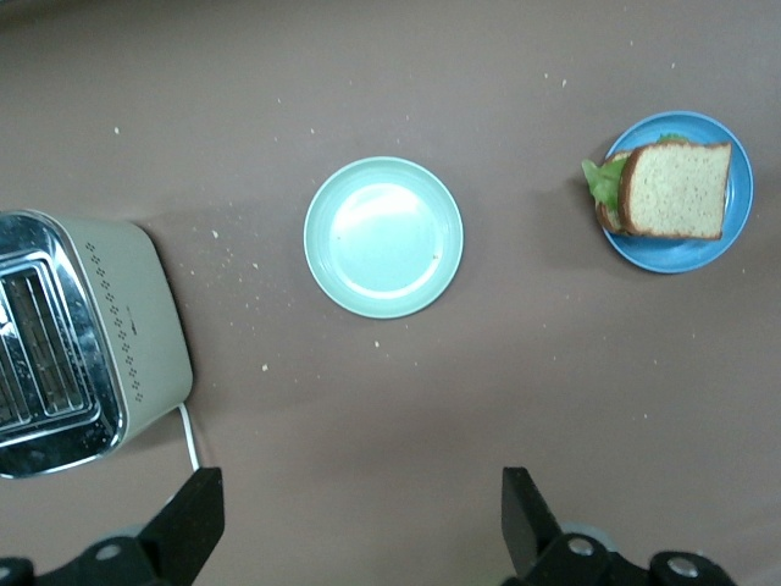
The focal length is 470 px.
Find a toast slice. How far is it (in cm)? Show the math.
Pixel: (674, 182)
Opposite edges: (671, 237), (676, 142)
Apparent size = sqrt((676 - 671)^2 + (237 - 142)^2) = 95 px
Real size: about 10.6 cm
Depth = focal length * real size / apparent size = 470 * 10.6 / 95 = 52.4 cm
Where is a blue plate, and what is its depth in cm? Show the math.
Pixel: (383, 231)
Opposite edges: (383, 158), (383, 318)
Apparent size = 318 - 158 = 160 px
Real size: about 19.9 cm
Depth = focal length * real size / apparent size = 470 * 19.9 / 160 = 58.5 cm
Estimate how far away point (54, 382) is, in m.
0.447
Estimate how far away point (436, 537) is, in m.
0.654
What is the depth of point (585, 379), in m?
0.634
